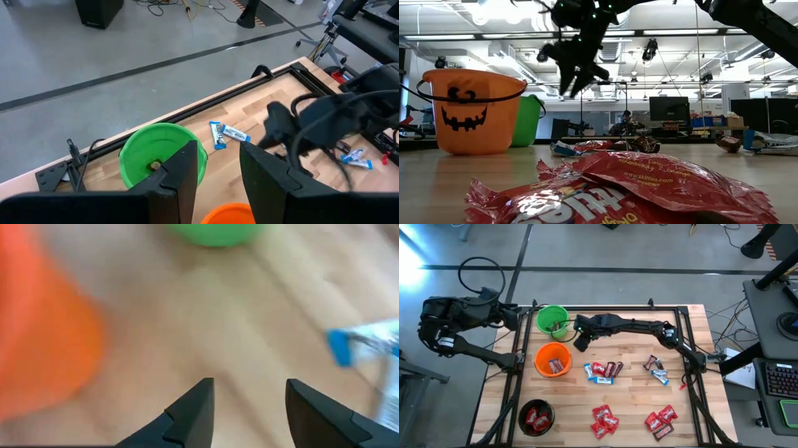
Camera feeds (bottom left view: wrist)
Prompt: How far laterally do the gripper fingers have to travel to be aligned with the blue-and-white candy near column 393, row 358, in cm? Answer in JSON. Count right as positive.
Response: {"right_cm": 13.5}

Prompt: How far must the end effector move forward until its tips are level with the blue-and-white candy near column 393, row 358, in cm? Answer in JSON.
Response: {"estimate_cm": 12.1}

